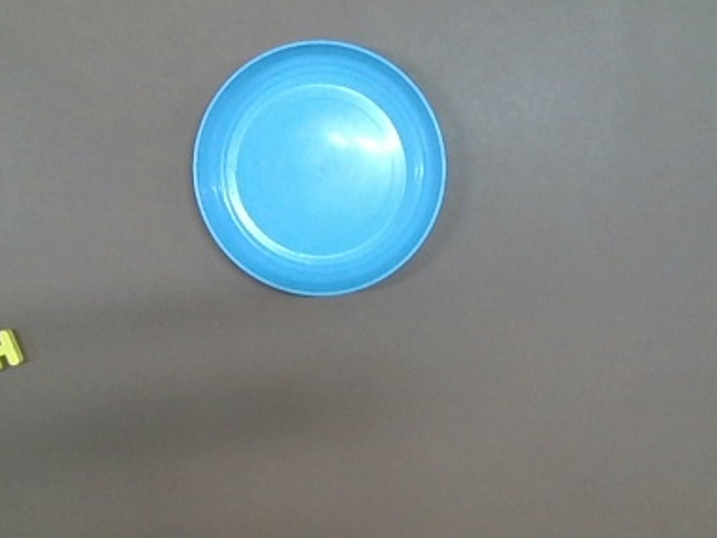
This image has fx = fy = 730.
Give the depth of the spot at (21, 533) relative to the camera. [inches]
24.8in

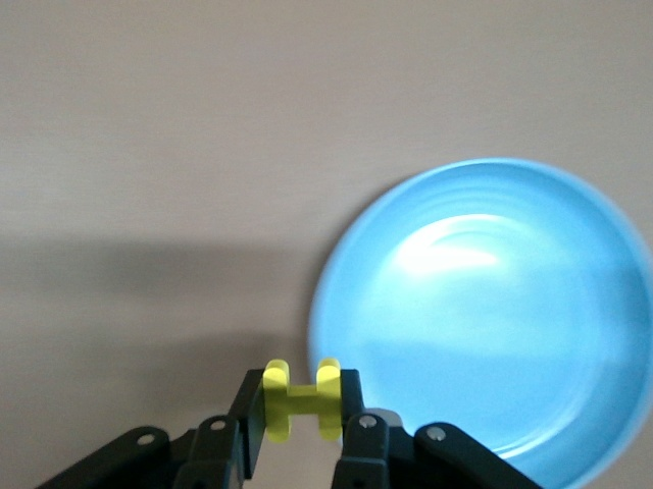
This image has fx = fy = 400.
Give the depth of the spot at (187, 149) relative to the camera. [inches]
8.9in

